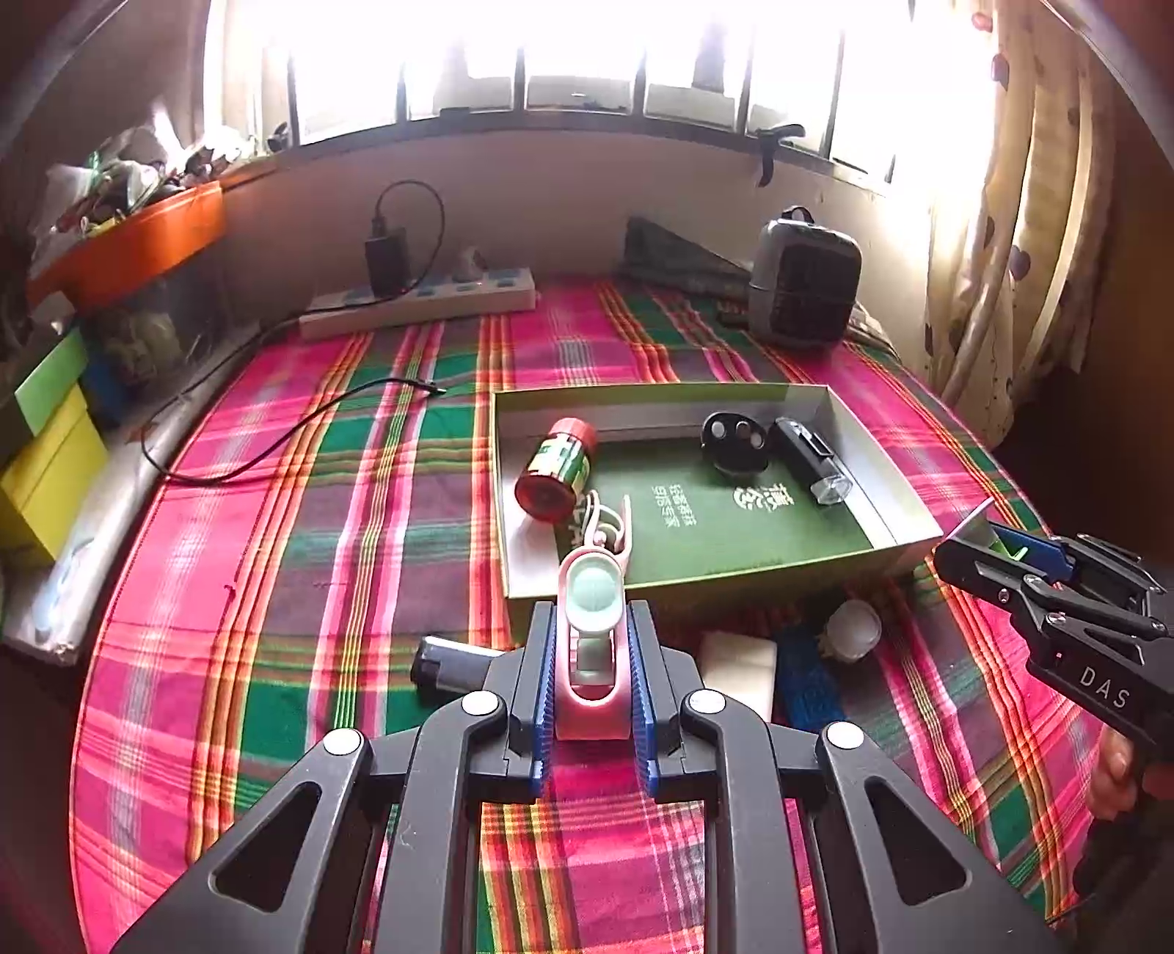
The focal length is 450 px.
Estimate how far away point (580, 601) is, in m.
0.111
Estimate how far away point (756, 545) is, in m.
0.232
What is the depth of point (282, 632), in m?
0.180
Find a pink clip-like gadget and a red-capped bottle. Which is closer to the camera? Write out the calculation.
Pink clip-like gadget: pixel (591, 646), depth ≈ 10.6 cm
Red-capped bottle: pixel (554, 470), depth ≈ 21.7 cm
Comparison: 10.6 < 21.7
Answer: pink clip-like gadget
